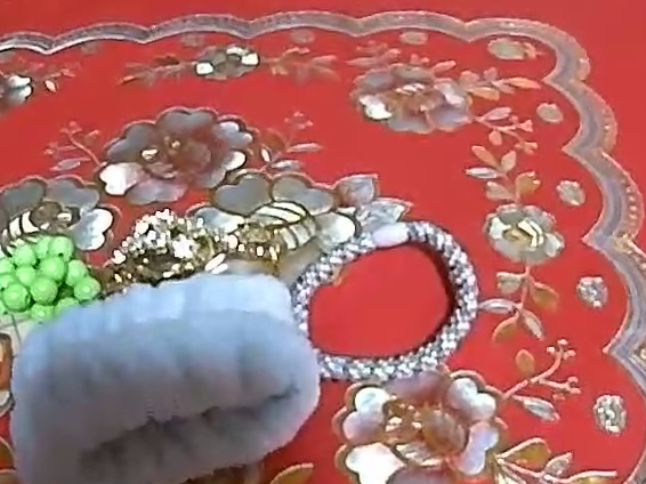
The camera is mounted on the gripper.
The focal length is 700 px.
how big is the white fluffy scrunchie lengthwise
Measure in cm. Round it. 8
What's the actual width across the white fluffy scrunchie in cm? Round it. 5
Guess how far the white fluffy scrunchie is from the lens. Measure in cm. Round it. 17
